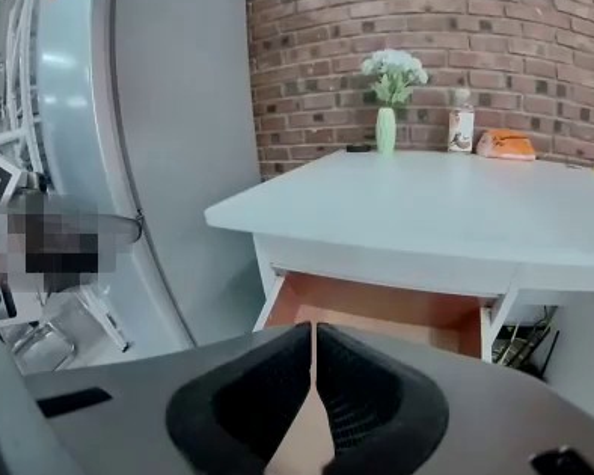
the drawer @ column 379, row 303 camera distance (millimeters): 315
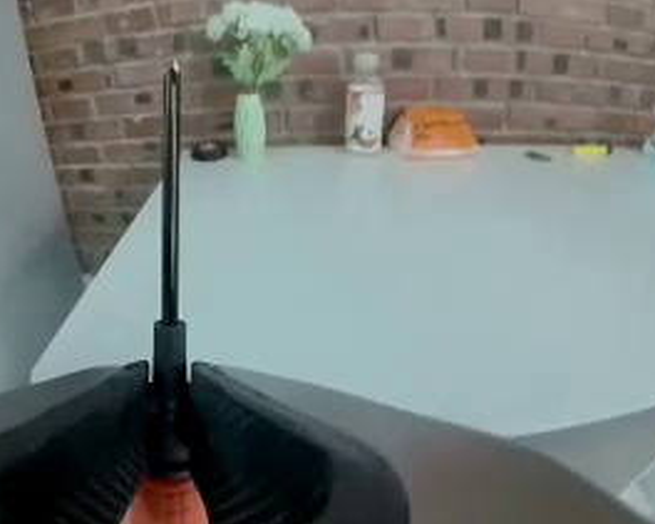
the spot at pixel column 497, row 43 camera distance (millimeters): 724
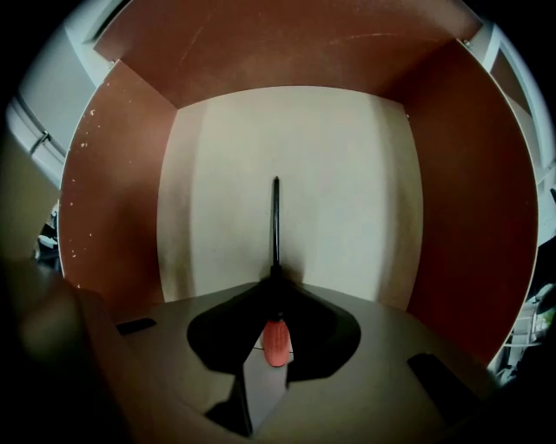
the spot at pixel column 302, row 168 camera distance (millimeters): 110
